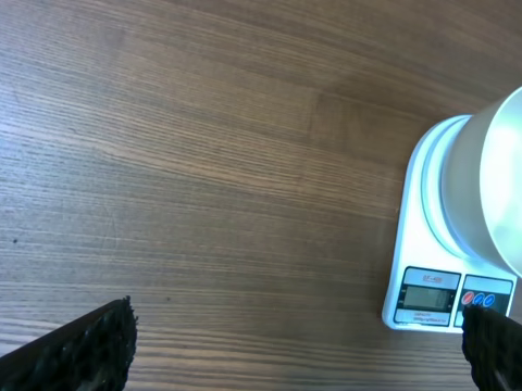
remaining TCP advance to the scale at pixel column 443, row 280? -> 19.7 cm.
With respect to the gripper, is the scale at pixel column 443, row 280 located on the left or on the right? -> Right.
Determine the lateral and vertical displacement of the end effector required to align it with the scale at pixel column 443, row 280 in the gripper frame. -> 13.1 cm to the right, 14.9 cm down.
